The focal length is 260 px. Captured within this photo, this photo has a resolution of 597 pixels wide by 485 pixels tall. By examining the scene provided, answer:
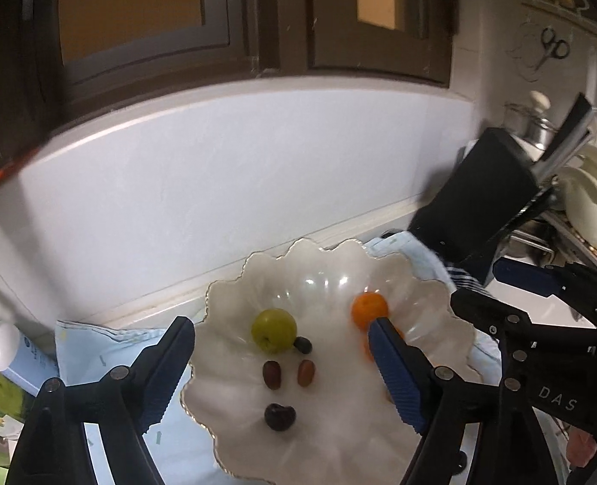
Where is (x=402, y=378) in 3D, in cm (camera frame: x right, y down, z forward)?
(3.6, 4.6, 7.7)

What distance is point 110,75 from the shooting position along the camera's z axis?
0.715 feet

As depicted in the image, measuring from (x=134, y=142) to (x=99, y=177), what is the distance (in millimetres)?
43

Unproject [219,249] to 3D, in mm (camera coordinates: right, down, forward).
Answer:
(-89, 8, 289)

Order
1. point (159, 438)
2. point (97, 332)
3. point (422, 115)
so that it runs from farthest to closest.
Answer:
point (422, 115)
point (97, 332)
point (159, 438)

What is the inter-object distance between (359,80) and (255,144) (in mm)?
174

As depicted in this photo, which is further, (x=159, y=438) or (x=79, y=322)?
(x=79, y=322)

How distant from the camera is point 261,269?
0.998ft

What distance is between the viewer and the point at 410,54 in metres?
0.338

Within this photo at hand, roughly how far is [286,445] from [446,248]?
36.2 centimetres

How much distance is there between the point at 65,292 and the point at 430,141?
0.556 meters

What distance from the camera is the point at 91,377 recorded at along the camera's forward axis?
21.7 centimetres

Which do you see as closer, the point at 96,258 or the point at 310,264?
the point at 96,258

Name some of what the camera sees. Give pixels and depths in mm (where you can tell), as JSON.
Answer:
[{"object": "small dark berry", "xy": [303, 345], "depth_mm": 269}, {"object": "green fruit", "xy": [274, 329], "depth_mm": 252}, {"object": "dish rack", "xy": [578, 237]}, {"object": "pump bottle", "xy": [5, 344]}, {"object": "white scalloped plate", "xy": [327, 464], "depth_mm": 167}, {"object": "dark cherry", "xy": [280, 417], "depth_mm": 200}]

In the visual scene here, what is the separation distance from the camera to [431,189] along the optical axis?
18.48 inches

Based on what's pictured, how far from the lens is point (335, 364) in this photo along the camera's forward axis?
26.4cm

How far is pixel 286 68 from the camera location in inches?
10.62

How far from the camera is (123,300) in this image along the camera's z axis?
0.251m
